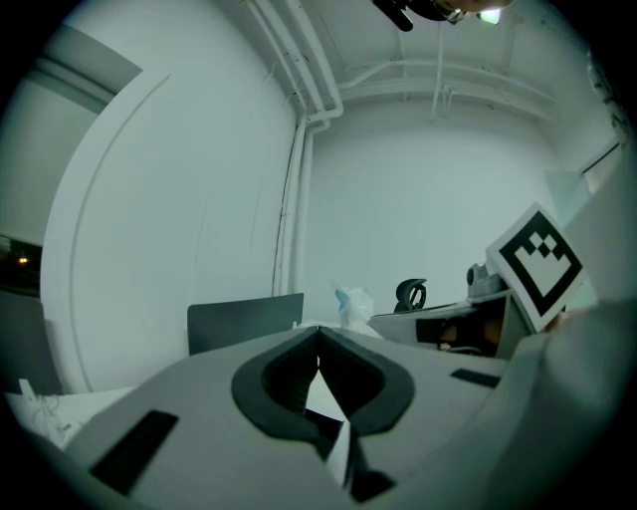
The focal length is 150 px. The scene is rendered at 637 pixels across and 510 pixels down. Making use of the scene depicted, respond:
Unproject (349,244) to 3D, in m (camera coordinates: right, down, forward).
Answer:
(0.255, -0.078, 1.231)

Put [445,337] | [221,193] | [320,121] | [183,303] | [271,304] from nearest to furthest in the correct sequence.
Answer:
[445,337] → [183,303] → [221,193] → [271,304] → [320,121]

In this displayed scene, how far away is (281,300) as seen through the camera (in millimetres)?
860

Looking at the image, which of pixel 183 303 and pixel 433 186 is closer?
pixel 183 303

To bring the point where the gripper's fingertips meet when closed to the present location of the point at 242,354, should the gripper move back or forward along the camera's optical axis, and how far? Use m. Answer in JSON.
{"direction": "back", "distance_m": 0.046}

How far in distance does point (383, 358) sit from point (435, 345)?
0.219 feet

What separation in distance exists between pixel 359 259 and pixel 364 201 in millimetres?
516

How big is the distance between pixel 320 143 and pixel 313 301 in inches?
67.62

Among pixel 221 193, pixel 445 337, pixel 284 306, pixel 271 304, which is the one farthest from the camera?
pixel 284 306

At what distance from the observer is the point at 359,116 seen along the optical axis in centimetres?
149.1

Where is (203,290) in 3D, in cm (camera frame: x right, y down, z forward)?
(-49.3, 15.6, 54.1)

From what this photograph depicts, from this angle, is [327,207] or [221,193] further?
[327,207]

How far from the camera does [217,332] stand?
47.3cm

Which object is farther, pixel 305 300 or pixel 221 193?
pixel 305 300

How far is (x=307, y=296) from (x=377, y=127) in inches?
78.89

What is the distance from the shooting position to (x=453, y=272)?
96.1 cm

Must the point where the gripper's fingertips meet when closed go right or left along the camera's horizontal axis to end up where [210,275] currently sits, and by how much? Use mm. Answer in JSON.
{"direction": "left", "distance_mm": 488}

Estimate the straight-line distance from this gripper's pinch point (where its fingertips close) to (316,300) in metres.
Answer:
1.176

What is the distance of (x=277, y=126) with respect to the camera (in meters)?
0.971

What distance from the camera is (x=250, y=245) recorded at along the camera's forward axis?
0.807 m

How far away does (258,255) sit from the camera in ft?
2.838

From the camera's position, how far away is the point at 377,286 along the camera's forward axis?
3.669ft

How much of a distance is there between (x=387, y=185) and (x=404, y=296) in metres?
1.040

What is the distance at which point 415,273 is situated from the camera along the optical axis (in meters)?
1.054

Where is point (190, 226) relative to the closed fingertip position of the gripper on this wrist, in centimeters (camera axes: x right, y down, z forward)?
(-52.2, -16.3, 38.0)

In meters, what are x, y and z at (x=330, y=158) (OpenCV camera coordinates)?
(0.126, -1.014, 1.446)

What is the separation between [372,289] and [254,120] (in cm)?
148.0
